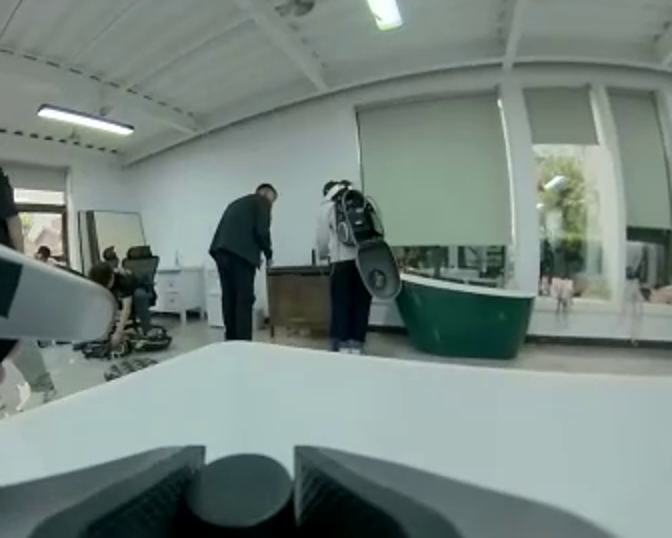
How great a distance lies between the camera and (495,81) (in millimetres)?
2969

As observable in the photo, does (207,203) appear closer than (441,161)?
No

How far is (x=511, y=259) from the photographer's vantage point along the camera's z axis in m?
3.153

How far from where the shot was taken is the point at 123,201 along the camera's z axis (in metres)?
4.210

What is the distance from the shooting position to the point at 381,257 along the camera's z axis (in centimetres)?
224.5

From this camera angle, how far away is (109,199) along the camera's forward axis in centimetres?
399.4

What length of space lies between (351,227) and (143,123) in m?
3.455

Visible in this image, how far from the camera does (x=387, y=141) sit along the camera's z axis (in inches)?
134.21

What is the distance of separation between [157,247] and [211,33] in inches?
134.30

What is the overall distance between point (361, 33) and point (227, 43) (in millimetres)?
1250

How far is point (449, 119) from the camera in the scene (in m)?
3.208

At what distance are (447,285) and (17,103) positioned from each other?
496.1cm

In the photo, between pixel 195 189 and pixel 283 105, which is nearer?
pixel 283 105

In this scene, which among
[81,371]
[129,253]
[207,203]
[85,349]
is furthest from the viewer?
[207,203]

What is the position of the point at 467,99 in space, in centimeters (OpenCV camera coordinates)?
(147.8, -181.4, 313.4)

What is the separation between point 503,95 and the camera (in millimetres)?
2965

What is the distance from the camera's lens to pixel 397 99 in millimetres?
3287

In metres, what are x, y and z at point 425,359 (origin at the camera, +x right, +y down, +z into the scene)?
(0.779, 0.750, 2.581)

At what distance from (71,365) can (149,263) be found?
1.697 metres

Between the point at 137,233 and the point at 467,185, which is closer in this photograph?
the point at 467,185

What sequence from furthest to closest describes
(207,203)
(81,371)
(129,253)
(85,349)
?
(207,203), (129,253), (85,349), (81,371)

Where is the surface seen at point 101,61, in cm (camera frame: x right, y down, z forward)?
(-208.0, -210.3, 203.9)

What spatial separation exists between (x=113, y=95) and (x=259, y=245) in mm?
2443
